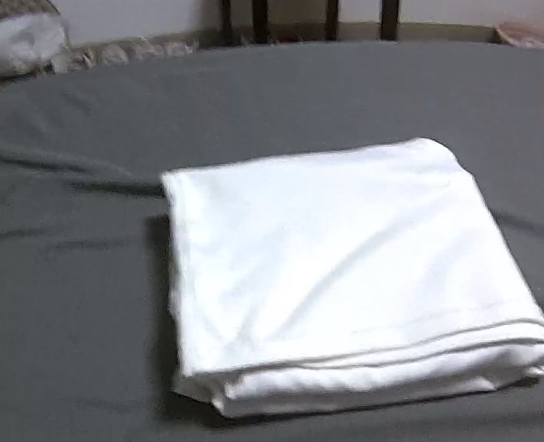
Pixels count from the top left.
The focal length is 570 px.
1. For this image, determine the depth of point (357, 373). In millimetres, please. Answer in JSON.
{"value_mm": 318}
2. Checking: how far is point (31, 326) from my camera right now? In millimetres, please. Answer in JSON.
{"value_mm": 352}
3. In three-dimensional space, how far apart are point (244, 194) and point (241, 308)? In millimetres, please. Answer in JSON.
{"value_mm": 117}
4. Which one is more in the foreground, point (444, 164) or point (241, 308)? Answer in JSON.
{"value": "point (241, 308)"}
